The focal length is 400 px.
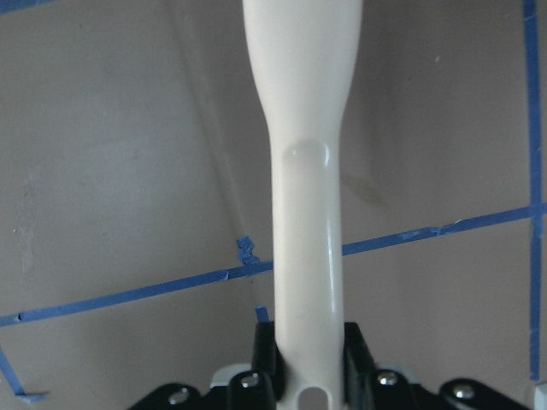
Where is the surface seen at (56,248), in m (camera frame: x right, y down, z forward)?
(-0.179, 0.034, 0.324)

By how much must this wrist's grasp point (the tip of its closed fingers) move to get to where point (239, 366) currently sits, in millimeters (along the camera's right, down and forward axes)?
(-46, 91, 207)

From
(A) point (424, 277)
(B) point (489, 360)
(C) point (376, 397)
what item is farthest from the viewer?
(B) point (489, 360)

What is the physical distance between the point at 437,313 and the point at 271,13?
1.026 ft

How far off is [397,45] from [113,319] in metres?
0.32

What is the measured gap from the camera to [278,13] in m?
0.13

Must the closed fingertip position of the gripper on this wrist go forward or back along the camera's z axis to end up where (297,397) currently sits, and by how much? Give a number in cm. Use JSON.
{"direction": "back", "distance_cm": 2.6}

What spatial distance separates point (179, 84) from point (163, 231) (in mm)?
116

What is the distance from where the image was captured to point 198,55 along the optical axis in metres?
0.28

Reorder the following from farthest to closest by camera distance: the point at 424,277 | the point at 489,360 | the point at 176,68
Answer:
the point at 489,360
the point at 424,277
the point at 176,68

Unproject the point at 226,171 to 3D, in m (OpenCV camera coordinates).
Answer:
(-0.039, -0.028, 0.308)

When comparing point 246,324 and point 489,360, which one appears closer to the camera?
point 246,324

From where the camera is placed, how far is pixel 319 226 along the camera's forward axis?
13.6cm

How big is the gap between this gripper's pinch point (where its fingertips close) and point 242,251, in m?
0.18

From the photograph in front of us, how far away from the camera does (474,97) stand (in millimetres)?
297

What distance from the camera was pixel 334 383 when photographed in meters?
0.14

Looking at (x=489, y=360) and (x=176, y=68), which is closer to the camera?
(x=176, y=68)

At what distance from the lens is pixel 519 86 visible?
0.30m

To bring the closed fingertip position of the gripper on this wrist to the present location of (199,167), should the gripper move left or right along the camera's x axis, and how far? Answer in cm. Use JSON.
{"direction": "left", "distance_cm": 7.1}

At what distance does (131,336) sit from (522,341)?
362mm

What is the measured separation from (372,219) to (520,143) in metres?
0.13

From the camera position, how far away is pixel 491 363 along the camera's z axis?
0.38 m

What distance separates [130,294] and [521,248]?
33.8 centimetres

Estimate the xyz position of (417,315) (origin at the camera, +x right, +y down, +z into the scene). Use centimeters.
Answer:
(12.8, 9.8, 35.7)

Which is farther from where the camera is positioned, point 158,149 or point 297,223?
point 158,149

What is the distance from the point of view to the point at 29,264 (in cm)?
32.7

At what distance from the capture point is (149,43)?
0.911 ft
